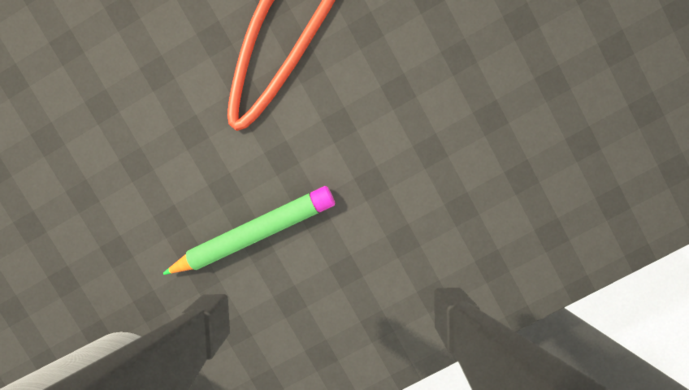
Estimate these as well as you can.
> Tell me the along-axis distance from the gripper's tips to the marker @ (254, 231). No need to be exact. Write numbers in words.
eight centimetres
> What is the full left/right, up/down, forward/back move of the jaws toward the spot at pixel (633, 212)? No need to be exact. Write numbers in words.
eighteen centimetres to the right, two centimetres up, nine centimetres forward
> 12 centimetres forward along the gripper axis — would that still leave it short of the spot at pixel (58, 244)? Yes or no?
no
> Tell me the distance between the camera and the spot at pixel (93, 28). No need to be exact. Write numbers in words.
twenty centimetres
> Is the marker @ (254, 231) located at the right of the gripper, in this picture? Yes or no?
no
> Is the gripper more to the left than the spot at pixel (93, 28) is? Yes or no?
no
